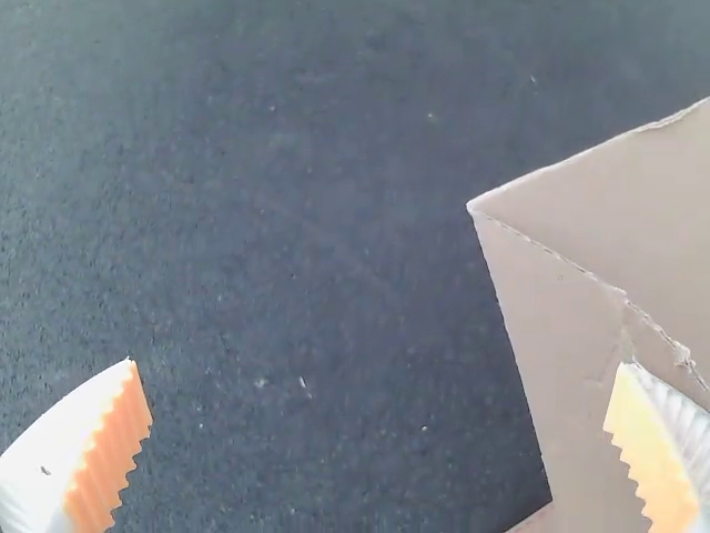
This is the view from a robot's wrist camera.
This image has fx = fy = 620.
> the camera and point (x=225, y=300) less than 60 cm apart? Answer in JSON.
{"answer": true}
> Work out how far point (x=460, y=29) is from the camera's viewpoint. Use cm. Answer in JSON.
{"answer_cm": 38.8}
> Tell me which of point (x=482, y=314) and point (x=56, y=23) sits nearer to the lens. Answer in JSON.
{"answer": "point (x=482, y=314)"}
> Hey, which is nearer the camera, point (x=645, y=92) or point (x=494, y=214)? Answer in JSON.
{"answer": "point (x=494, y=214)"}
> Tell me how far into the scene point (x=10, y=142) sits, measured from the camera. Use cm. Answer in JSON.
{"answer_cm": 31.4}
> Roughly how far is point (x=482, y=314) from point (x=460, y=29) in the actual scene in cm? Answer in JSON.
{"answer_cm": 20.6}
